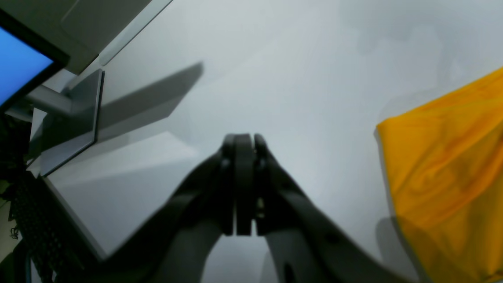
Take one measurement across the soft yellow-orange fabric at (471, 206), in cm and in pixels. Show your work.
Physical span ≈ 15.2 cm
Opposite edges: (448, 94), (487, 282)
Span in the image = √((487 − 448)² + (282 − 94)²) = 192 px
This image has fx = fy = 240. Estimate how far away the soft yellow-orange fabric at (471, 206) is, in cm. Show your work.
Depth = focal length × physical span ÷ span in the image = 240 × 15.2 ÷ 192 = 19.0 cm
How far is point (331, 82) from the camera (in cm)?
27.8
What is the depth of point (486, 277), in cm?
16.6
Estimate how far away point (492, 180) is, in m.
0.175
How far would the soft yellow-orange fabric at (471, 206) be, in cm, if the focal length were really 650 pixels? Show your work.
Depth = focal length × physical span ÷ span in the image = 650 × 15.2 ÷ 192 = 51.5 cm
